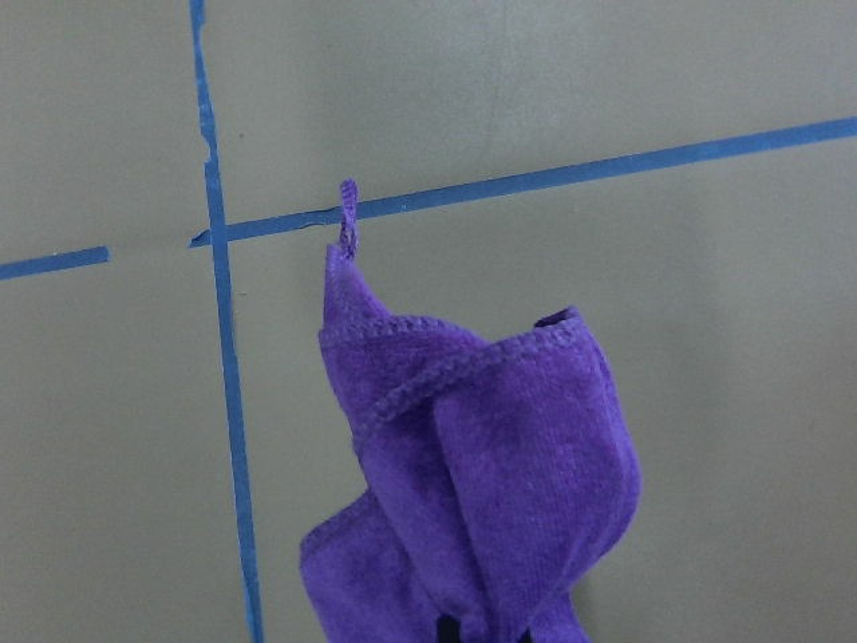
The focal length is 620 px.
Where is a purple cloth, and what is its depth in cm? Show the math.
Location: (496, 449)
Opposite edges: (346, 413), (628, 435)
Apparent span = √((628 − 346)² + (435 − 413)²) = 283 px
Real span ≈ 7.3 cm
Distance = focal length × real span ÷ apparent span = 620 × 7.3 ÷ 283 = 16.0 cm
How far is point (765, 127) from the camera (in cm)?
33.0
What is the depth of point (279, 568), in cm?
35.3
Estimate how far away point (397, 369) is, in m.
0.163
